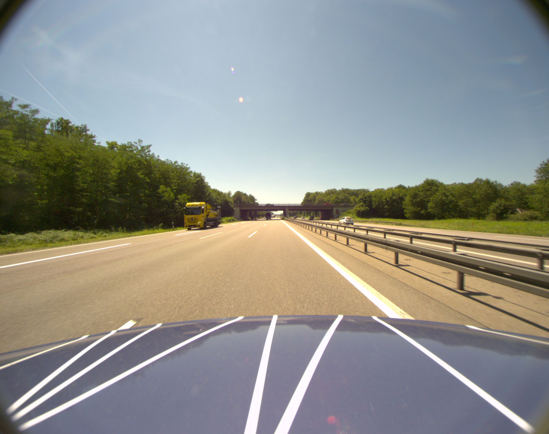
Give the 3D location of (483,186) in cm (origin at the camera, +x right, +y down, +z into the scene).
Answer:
(5566, -869, 5171)

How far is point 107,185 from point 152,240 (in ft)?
50.9

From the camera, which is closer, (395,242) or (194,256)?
(194,256)

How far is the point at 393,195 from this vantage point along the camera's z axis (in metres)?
74.1

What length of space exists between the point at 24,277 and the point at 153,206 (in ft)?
116

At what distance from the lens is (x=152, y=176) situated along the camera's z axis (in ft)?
107

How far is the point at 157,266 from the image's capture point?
273 inches

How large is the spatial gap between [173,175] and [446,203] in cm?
7154

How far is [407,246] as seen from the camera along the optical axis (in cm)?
1001

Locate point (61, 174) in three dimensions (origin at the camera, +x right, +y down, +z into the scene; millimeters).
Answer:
(-25488, -5338, 22933)

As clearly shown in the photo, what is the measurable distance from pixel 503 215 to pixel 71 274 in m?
65.0

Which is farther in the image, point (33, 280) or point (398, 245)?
point (398, 245)

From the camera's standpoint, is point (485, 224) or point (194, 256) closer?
point (194, 256)

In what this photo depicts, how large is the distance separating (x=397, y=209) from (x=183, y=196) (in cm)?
7361

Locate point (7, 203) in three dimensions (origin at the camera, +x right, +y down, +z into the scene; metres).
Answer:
(-24.12, -1.39, 17.37)

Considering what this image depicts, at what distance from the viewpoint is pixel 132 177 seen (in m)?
28.6

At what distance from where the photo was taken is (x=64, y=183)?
79.3 ft

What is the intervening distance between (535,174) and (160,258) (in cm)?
6002

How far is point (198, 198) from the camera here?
46568 millimetres

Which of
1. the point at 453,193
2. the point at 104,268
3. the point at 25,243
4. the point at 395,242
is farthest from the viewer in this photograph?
the point at 453,193

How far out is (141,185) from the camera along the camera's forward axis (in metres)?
29.3

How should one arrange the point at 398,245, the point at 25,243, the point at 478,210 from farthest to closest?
1. the point at 478,210
2. the point at 25,243
3. the point at 398,245

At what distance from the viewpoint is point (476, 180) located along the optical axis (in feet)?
181
